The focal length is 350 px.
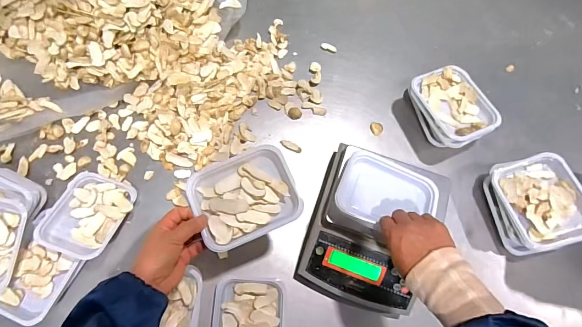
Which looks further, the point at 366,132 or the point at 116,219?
the point at 366,132

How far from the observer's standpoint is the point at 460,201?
68.5cm

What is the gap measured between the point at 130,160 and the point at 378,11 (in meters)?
0.62

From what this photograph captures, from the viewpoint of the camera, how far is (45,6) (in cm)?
55.5

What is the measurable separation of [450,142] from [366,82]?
0.672ft

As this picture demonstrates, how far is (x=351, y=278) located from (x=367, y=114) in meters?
0.33

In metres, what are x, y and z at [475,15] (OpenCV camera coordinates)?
(0.414, -0.337, 0.817)

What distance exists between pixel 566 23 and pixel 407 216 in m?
0.70

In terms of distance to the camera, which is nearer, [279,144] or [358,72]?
[279,144]

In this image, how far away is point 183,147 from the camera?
0.64 meters

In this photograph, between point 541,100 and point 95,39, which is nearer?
point 95,39

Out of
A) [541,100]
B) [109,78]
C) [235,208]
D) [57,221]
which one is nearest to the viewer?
[235,208]

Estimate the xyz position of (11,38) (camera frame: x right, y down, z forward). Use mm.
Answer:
(-482, -216, 552)

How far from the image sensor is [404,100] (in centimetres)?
73.5

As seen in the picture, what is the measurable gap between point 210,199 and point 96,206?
0.777 feet

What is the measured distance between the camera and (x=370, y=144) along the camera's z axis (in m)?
0.70

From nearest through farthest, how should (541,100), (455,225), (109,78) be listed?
(109,78), (455,225), (541,100)

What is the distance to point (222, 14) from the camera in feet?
2.16

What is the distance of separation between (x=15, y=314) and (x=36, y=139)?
1.003 ft

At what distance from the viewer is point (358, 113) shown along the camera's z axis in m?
0.71

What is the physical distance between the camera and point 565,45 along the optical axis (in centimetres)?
80.9

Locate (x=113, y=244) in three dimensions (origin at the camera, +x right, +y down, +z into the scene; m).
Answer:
(-0.314, 0.144, 0.588)

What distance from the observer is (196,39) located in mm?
647
